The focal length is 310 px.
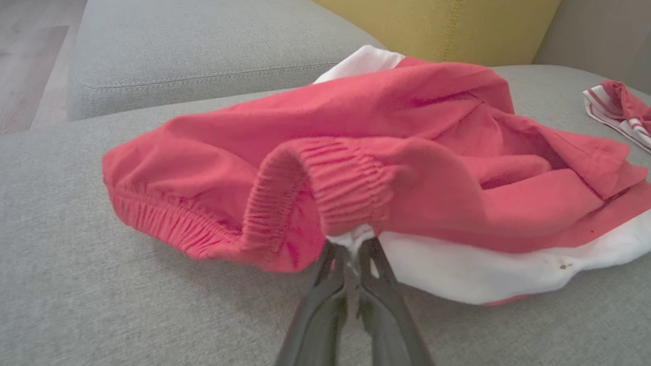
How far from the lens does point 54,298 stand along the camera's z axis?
0.464 ft

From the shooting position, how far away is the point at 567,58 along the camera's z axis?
63.4cm

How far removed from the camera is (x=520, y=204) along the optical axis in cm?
13.9

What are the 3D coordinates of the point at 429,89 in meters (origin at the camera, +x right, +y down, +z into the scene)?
(0.059, -0.053, 0.176)

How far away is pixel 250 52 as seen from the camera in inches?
20.07

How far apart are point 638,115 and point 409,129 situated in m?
0.29

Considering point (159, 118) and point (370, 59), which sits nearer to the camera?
point (370, 59)

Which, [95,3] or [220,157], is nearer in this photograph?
[220,157]

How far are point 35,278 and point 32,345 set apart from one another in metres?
0.04

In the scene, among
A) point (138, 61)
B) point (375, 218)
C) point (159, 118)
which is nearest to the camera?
point (375, 218)

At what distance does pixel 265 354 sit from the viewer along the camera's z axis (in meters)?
0.12

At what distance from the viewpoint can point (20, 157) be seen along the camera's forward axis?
0.775 feet

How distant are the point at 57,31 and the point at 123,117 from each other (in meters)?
1.97

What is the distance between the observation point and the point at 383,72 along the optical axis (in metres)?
0.17

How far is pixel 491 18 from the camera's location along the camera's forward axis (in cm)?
55.5

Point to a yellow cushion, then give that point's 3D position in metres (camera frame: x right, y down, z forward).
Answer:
[427,12], at (0.188, -0.314, 0.576)

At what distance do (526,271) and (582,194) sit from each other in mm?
80

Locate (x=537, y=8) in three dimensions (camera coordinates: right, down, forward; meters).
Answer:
(0.411, -0.341, 0.580)
